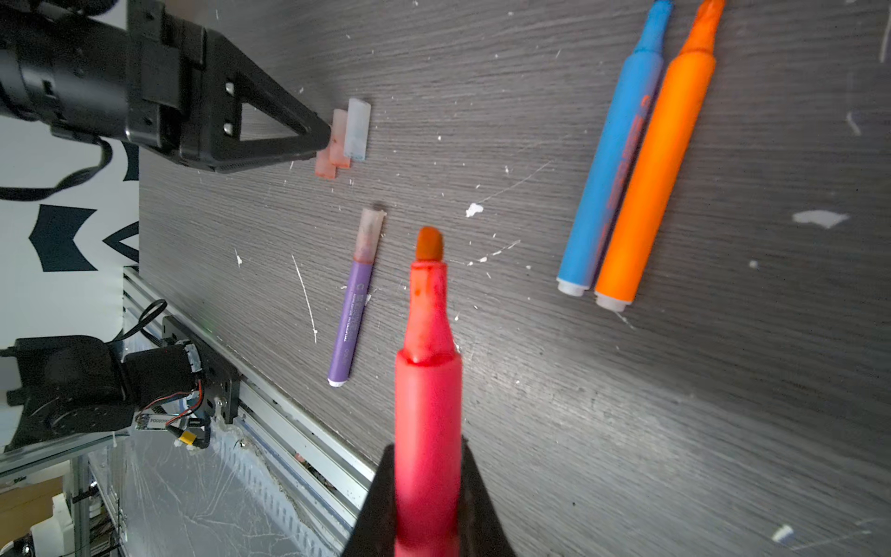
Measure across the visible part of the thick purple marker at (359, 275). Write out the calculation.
Real size ≈ 13.0 cm
Edges: (335, 386), (374, 210)
Size in pixels = √((374 − 335)² + (386 − 210)²) = 180 px
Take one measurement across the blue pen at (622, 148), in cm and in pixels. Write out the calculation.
Real size ≈ 1.5 cm
Edges: (600, 141), (635, 152)
Size in pixels = √((635 − 600)² + (152 − 141)²) = 37 px
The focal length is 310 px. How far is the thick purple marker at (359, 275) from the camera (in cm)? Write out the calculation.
Depth = focal length × real size ÷ size in pixels = 310 × 13.0 ÷ 180 = 22.4 cm
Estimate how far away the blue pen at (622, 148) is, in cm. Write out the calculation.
Depth = focal length × real size ÷ size in pixels = 310 × 1.5 ÷ 37 = 12.6 cm
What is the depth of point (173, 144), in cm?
17.6
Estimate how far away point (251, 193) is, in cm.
31.7
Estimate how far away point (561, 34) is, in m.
0.155
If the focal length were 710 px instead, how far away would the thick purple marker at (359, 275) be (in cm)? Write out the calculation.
Depth = focal length × real size ÷ size in pixels = 710 × 13.0 ÷ 180 = 51.3 cm
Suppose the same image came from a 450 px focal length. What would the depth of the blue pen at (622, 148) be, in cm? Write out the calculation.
Depth = focal length × real size ÷ size in pixels = 450 × 1.5 ÷ 37 = 18.2 cm
